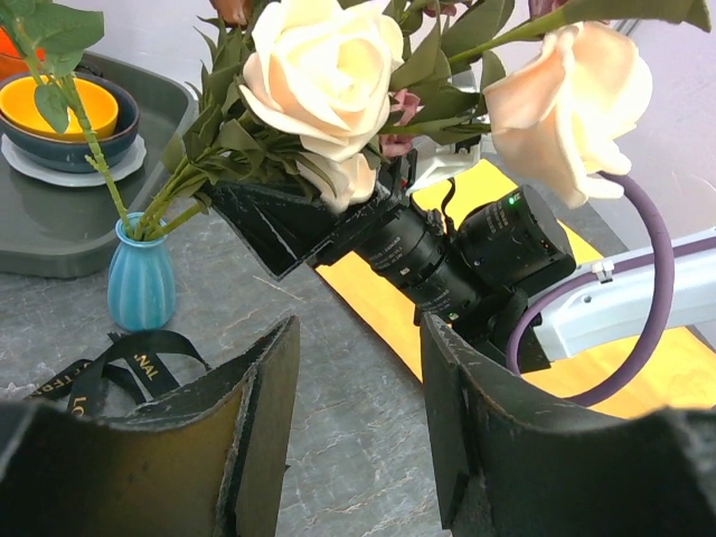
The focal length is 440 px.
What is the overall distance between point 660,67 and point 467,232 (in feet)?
2.75

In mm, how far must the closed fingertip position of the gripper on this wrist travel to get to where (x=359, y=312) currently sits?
382

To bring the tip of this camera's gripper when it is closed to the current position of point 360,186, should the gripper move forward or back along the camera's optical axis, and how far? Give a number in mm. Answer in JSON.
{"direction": "forward", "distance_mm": 76}

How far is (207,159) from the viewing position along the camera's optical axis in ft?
0.79

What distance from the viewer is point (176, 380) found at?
1.348 ft

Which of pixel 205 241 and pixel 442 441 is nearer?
pixel 442 441

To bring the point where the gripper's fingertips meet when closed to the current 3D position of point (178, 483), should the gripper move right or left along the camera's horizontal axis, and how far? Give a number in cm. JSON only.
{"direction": "left", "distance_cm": 2.2}

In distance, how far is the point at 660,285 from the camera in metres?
0.26

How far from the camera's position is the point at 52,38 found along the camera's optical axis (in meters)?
0.24

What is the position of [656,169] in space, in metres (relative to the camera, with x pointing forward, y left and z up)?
(0.864, -0.582, 0.201)

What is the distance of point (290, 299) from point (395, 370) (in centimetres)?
14.7

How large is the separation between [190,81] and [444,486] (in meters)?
0.76

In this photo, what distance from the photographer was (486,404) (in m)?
0.07

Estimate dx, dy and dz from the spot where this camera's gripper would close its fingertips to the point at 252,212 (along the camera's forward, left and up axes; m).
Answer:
(0.119, 0.067, 0.054)

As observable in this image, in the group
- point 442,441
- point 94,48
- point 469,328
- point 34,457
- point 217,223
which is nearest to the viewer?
point 34,457

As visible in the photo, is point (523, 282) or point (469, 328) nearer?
point (523, 282)

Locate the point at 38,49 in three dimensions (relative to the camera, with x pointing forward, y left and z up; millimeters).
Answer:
(246, 185, 125)

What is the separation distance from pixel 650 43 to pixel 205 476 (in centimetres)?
111.4

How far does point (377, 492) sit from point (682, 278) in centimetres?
30.8

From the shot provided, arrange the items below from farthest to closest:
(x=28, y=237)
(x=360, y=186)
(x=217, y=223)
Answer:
(x=217, y=223), (x=28, y=237), (x=360, y=186)

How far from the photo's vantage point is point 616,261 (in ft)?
1.03

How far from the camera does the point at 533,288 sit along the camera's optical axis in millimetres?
313

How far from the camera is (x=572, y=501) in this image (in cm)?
4.9

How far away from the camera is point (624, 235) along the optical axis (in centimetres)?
90.1

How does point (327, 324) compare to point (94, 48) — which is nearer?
point (327, 324)

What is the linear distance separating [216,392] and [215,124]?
0.18 metres

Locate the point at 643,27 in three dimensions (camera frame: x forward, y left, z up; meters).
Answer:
(0.877, -0.566, 0.492)
